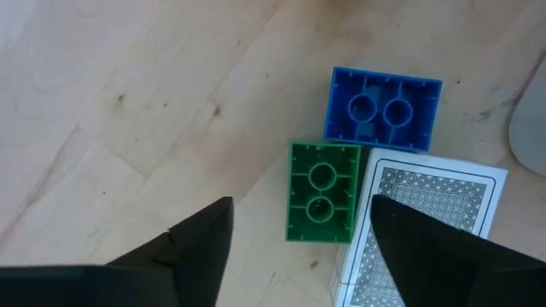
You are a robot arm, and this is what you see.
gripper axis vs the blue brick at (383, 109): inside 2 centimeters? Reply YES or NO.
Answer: NO
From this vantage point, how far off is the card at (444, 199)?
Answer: approximately 13.4 centimeters
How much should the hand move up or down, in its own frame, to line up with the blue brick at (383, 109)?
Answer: 3.3 centimeters up
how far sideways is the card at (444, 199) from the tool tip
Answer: 7.2 centimeters right
